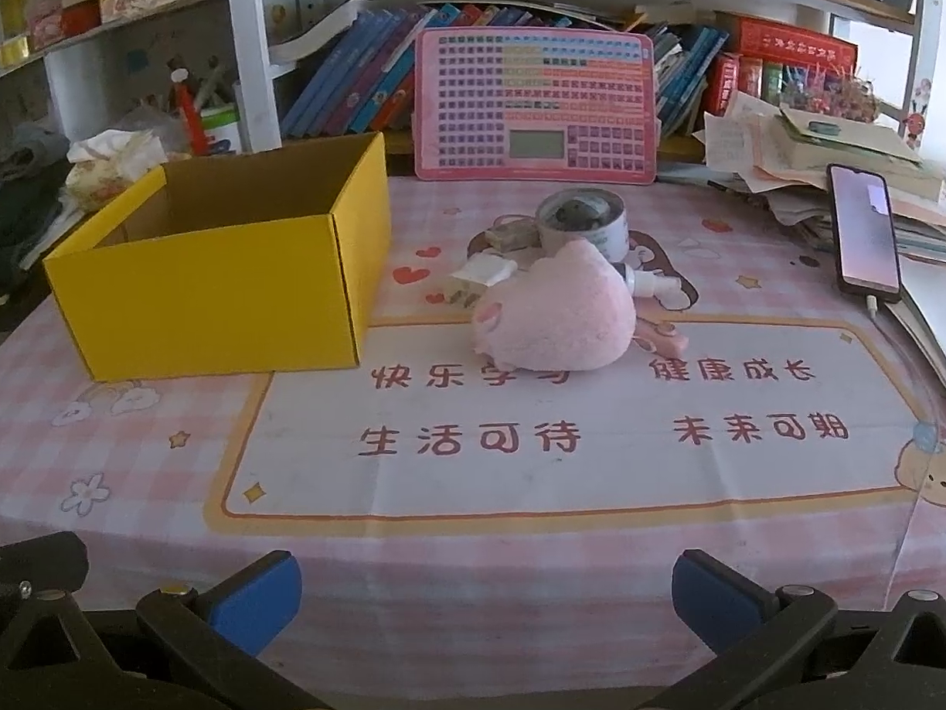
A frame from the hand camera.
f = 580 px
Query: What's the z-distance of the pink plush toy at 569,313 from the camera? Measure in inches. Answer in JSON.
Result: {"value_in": 14.1}
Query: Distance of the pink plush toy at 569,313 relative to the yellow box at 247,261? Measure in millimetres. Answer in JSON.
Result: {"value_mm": 211}
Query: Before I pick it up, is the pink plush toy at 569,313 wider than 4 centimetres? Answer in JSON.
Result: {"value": true}
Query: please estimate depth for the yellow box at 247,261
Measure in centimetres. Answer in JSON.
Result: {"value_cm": 34.5}
